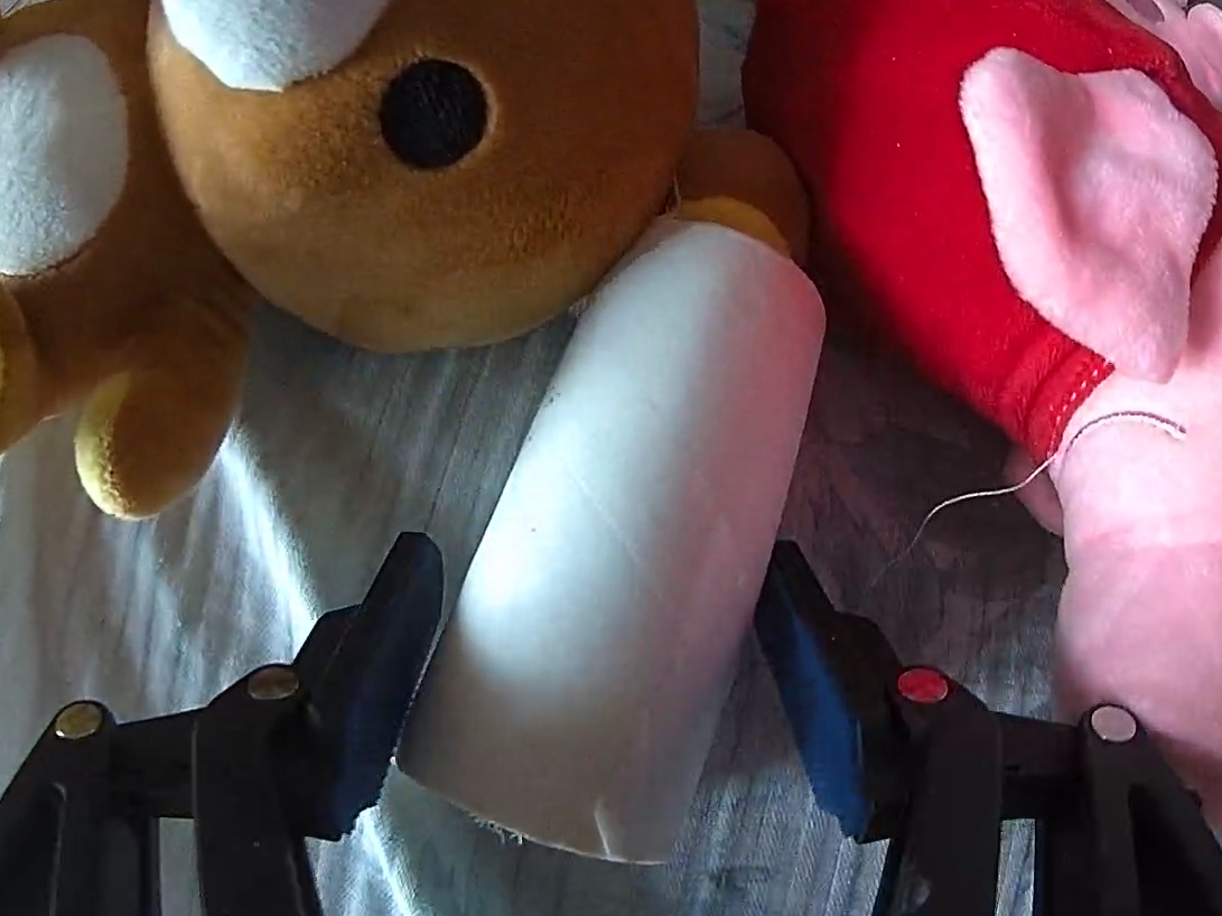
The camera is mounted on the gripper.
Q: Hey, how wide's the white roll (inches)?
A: 1.7 in
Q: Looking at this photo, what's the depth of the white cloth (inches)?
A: 4.9 in
